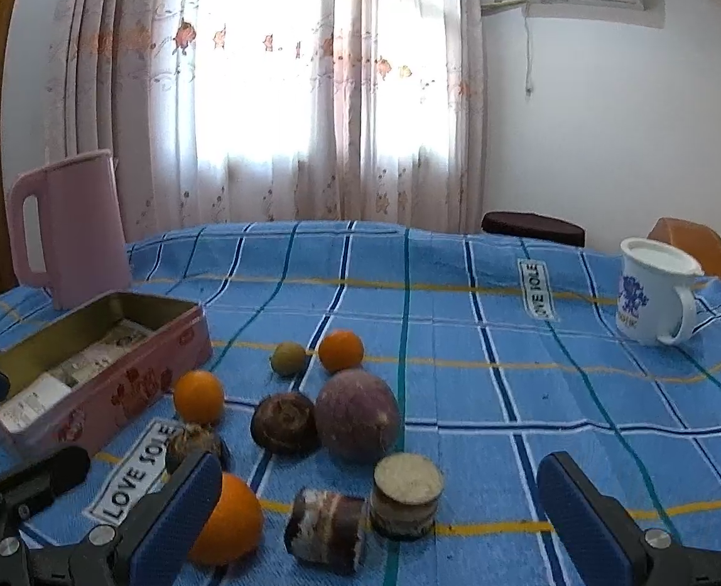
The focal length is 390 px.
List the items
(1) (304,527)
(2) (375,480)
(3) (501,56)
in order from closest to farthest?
(1) (304,527) < (2) (375,480) < (3) (501,56)

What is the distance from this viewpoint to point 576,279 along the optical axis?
421 millimetres

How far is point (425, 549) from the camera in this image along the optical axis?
0.146 metres

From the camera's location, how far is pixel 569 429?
0.214m

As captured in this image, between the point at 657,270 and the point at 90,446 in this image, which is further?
the point at 657,270

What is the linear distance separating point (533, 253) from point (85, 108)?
1.142 m

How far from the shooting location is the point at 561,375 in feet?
0.908

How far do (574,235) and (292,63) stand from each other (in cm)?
159.6

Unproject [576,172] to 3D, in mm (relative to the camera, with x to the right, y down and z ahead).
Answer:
(1352, -814, 2106)

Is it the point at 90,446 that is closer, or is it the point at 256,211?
the point at 90,446

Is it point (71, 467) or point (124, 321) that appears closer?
point (71, 467)

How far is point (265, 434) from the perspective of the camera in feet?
0.658

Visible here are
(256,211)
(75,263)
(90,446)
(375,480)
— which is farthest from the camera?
(256,211)

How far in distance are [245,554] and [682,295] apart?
1.360ft

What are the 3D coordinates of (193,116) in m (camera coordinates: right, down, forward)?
(-0.527, -0.574, 1.055)

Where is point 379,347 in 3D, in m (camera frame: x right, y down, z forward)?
(0.016, 0.047, 0.331)

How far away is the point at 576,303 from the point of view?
0.409m

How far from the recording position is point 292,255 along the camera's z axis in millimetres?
503

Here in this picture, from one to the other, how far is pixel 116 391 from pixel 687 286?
0.505 m

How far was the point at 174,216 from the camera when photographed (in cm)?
111.5

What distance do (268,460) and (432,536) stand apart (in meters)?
0.104

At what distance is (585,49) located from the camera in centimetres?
179.6

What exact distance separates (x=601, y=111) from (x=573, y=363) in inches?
93.94
